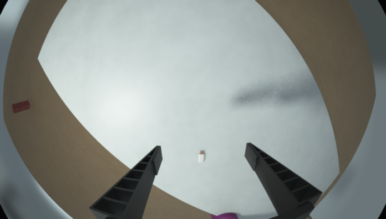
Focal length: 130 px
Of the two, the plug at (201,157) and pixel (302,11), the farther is pixel (302,11).
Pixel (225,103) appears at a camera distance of 10.2 inches.
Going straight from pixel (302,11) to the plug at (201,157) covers 77.7 inches.
